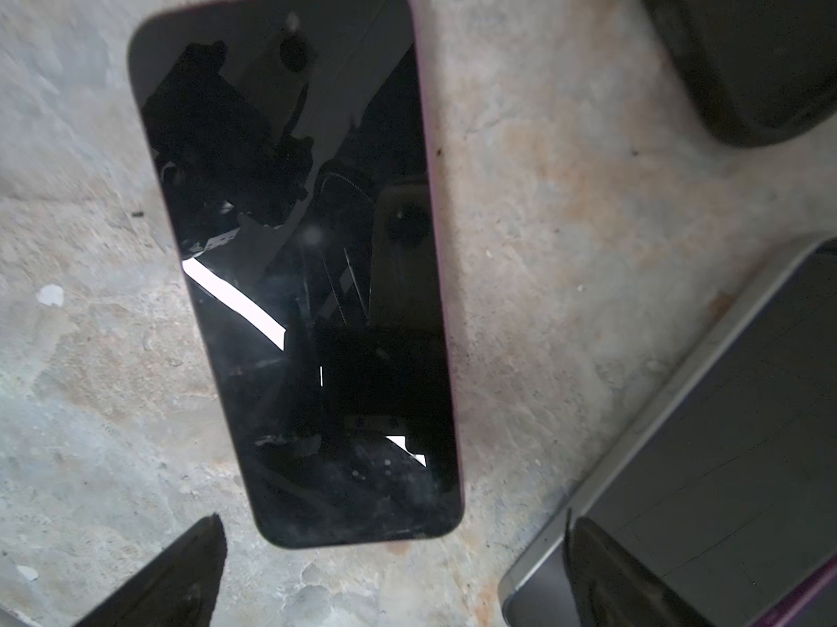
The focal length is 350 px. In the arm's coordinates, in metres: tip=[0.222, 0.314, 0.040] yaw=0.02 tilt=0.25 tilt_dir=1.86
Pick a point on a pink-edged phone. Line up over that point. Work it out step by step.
Pink-edged phone: at (300, 282)
Spot straight below the gripper: (387, 490)
Offset right in the image: about -0.025 m
Offset up in the image: about 0.063 m
Image right, in the arm's axes = (cos(yaw), sin(yaw)) = (cos(0.02), sin(0.02)) = (1.000, 0.020)
Image up, in the arm's axes = (-sin(yaw), cos(yaw)) = (-0.020, 1.000)
Move = offset right * image right + offset up * image up = -0.025 * (1.000, 0.020) + 0.063 * (-0.020, 1.000) = (-0.026, 0.062) m
New position = tip + move = (0.222, 0.314) + (-0.026, 0.062) = (0.196, 0.376) m
Distance to move = sqrt((-0.026)^2 + 0.062^2) = 0.067 m
Already lined up (within 0.02 m)? 0.067 >= 0.02, so no
